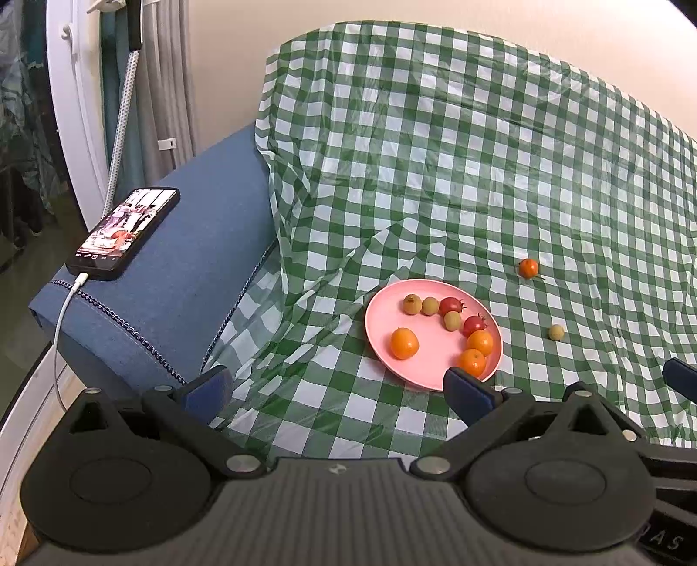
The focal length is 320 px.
<question>To check whether a tray fits between them, you run a ruler from the yellow-green fruit at (412, 303) toward the phone. Which way in the picture does it point, right or left?</question>
<answer>left</answer>
<question>Turning the camera which way, left or right, would fail to move the phone toward the centre of the frame?</question>
<answer>right</answer>
<question>If the lens is focused on the phone, should I tell the photographer to turn the focus farther or nearer to sharpen the yellow-green fruit at (412, 303)?</question>
<answer>farther</answer>
